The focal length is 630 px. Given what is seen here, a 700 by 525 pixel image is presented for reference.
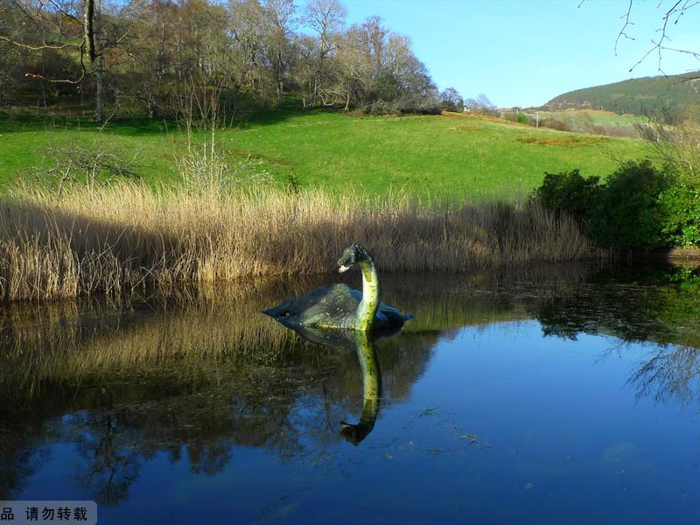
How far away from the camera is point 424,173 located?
30.5 metres

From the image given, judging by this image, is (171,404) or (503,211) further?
(503,211)

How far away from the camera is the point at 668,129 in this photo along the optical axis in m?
14.0

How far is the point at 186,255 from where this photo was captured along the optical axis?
376 inches

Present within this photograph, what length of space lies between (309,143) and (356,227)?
27.1 m

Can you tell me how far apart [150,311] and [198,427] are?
3793mm

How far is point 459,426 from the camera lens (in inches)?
168

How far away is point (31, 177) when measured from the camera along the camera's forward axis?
1403 centimetres

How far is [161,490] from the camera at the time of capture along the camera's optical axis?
336 cm

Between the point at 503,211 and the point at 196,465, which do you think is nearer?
the point at 196,465

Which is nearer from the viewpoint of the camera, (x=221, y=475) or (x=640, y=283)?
(x=221, y=475)

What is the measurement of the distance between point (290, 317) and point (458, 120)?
45.4 m

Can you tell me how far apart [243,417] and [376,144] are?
115ft

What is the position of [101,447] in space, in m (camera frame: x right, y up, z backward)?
(-1.53, -1.14, -3.84)

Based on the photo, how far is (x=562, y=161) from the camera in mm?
32909

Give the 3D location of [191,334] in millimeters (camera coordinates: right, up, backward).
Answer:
(-1680, -763, -6606)

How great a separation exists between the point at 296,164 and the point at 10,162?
1259 centimetres

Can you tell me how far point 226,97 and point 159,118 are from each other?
6.45 m

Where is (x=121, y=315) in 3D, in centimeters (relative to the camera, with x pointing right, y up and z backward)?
(-269, -62, -732)

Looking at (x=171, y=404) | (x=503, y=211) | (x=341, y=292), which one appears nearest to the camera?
(x=171, y=404)

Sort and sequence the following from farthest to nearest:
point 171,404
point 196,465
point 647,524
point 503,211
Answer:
point 503,211 > point 171,404 > point 196,465 > point 647,524

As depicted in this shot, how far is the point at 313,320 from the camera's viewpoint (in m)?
7.03

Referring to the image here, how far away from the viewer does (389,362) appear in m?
5.67
